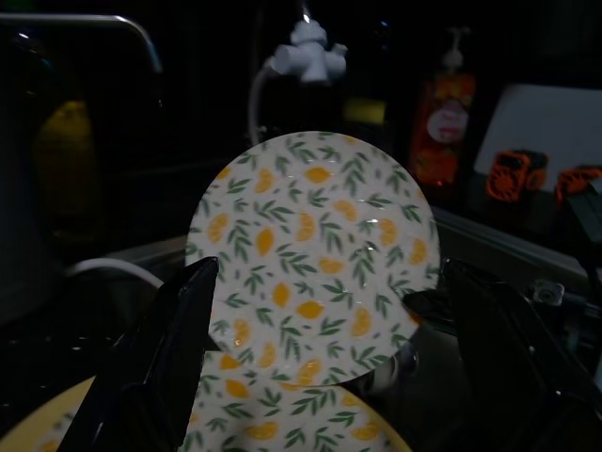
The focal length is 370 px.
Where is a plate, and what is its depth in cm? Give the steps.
Pixel: (318, 226)
Opposite edges: (276, 138), (355, 376)
Size in pixels = sqrt((355 - 276)**2 + (376 - 138)**2) = 251 px
Real size ~ 18.0 cm
Depth = focal length * real size / size in pixels = 370 * 18.0 / 251 = 26.5 cm
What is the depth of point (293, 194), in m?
0.278
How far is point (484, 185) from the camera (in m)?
0.703
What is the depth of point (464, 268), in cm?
9.6
